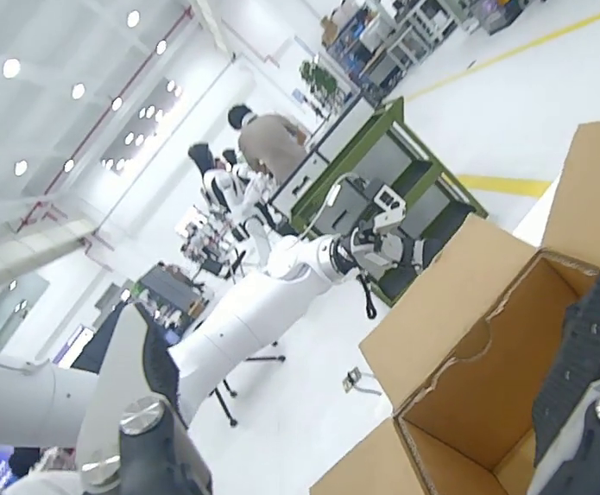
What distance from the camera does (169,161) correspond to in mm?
6135

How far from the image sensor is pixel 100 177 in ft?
20.776

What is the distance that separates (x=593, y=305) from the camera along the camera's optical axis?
81 mm

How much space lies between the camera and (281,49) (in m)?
5.962

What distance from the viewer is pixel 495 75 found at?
303.9cm

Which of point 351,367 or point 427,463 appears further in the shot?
point 351,367

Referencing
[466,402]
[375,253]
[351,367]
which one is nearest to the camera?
[466,402]

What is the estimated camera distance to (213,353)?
60.8 cm

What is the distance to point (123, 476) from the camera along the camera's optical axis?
75 millimetres

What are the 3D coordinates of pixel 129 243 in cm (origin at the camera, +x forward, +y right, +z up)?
(618.5, -235.0, 5.2)

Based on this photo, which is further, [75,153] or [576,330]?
[75,153]

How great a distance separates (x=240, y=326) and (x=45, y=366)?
234 mm

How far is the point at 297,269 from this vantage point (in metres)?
0.649

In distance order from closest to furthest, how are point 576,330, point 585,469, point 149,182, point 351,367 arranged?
point 585,469 → point 576,330 → point 351,367 → point 149,182

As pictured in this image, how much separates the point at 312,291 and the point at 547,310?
1.158 feet

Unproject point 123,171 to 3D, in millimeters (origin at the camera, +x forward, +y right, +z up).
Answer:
(6322, -2459, 1052)

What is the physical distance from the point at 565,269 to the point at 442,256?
160 millimetres

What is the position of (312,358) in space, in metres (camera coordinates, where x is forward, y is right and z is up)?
(2.577, 0.056, -0.686)

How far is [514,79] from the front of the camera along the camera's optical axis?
2705 mm

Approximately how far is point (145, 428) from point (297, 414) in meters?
2.353

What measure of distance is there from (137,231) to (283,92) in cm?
279.4

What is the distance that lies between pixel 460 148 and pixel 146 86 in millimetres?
4964

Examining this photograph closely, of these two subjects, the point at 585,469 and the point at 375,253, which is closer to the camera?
the point at 585,469
